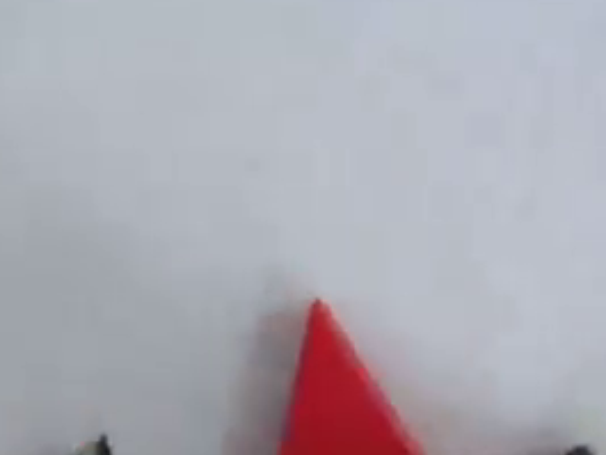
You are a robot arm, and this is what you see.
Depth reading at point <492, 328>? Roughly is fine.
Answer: 13 centimetres
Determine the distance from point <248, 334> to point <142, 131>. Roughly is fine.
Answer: 3 centimetres
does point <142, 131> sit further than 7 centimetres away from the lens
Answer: yep
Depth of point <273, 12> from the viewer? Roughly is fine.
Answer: 12 centimetres
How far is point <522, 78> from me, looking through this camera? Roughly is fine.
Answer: 13 centimetres
